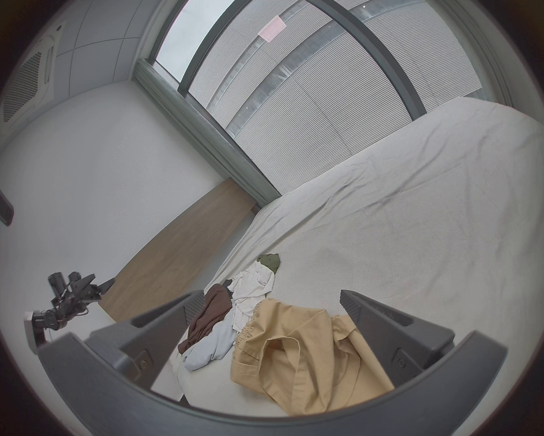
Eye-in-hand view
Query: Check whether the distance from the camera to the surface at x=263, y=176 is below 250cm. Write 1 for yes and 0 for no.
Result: 1
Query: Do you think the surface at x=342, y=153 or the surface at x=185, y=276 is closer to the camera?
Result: That would be the surface at x=185, y=276.
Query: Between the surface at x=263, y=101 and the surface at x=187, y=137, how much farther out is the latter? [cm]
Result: Approximately 27.6cm.
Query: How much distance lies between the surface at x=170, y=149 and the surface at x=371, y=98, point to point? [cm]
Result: Estimated: 175.3cm.
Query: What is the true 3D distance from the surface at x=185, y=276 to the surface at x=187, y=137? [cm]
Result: roughly 135.9cm
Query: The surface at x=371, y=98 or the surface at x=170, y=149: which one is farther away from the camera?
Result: The farther one is the surface at x=170, y=149.
